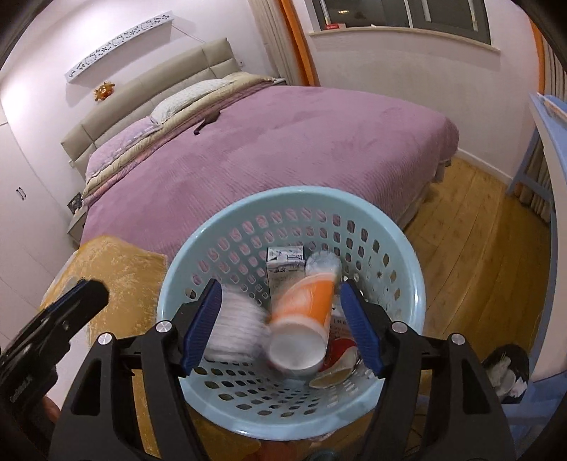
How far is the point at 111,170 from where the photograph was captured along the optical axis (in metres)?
1.119

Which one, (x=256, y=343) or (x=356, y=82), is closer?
(x=256, y=343)

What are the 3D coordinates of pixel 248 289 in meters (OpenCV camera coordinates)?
(-0.057, 0.094, 0.343)

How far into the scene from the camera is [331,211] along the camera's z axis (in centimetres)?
25.9

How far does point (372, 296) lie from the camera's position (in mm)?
258

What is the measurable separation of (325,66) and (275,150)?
1620 mm

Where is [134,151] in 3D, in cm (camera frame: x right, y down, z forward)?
(-101.9, -53.8, 117.1)

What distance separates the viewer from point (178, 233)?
1.856ft

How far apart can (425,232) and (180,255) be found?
1.057 m

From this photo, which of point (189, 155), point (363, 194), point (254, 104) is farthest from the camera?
point (254, 104)

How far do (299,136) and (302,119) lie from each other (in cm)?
16.4

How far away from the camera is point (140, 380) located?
13.6cm

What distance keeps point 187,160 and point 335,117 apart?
26.20 inches

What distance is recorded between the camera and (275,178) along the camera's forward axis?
597 millimetres

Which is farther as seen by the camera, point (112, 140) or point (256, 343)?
point (112, 140)

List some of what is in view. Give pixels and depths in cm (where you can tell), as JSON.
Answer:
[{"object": "cup", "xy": [305, 305], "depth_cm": 24.0}, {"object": "paper wrapper", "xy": [234, 326], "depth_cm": 22.2}, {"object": "floor", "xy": [478, 255]}, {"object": "basket", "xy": [291, 209], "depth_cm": 28.1}, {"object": "carton", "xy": [285, 266], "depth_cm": 30.4}, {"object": "bed", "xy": [284, 149], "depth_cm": 69.3}]

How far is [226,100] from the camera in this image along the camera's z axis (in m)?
1.376

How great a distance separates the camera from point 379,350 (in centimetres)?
6.6
